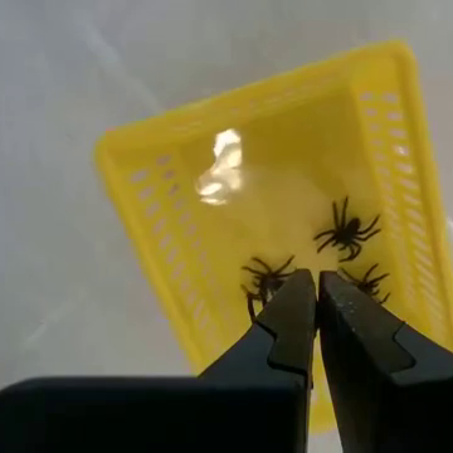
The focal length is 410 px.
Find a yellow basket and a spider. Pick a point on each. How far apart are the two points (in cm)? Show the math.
Yellow basket: at (318, 127), depth ≈ 19.0 cm
Spider: at (346, 234), depth ≈ 20.9 cm
Offset across the image ≈ 5.2 cm
Depth offset = 20.9 - 19.0 = 1.9 cm
Straight-line distance = √(offset across the image² + depth offset²) = √(5.2² + 1.9²) = 5.5 cm
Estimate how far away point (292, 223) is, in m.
0.207
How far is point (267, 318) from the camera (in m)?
0.077
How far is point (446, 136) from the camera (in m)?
0.197
